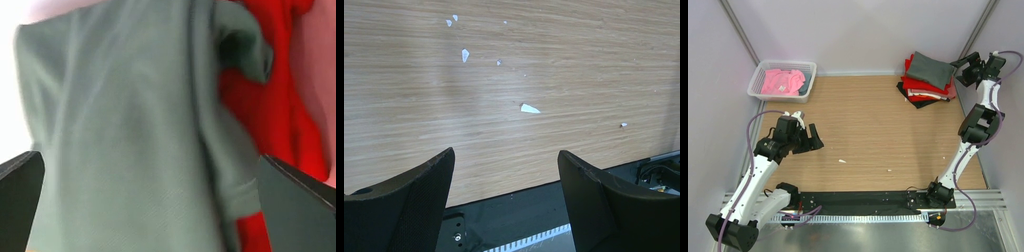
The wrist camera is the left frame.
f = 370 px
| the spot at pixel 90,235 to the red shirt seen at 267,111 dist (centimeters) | 13.2 |
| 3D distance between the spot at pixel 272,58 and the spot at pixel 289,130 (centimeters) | 3.7 |
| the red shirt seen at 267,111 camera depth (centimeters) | 19.6 |
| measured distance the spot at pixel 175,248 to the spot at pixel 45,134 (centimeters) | 14.0 |
